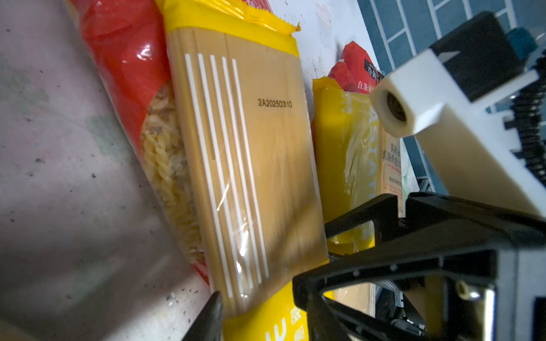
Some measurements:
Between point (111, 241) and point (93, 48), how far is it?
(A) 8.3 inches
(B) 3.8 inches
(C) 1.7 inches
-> (B)
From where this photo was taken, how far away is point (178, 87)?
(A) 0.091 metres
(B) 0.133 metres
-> (A)
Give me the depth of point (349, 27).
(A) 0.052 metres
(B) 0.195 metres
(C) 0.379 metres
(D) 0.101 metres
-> (C)
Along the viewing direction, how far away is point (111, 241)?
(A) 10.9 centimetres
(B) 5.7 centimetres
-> (A)
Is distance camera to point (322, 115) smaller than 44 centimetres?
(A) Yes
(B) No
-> (A)
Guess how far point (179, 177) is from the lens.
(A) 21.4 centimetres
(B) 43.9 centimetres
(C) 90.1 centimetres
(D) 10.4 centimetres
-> (D)
